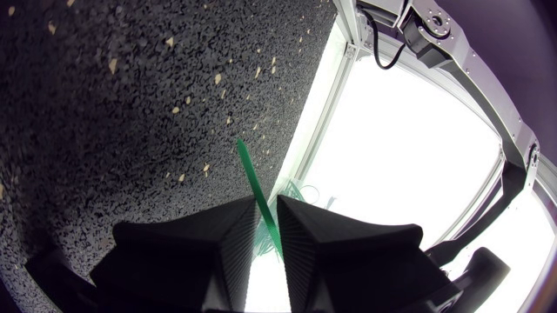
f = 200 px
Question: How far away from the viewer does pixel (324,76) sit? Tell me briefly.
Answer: Looks like 398 millimetres.

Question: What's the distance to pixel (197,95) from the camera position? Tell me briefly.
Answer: Pixel (197,95) sits about 86 millimetres away.

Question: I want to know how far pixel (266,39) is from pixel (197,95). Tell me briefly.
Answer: Somewhere around 61 millimetres.

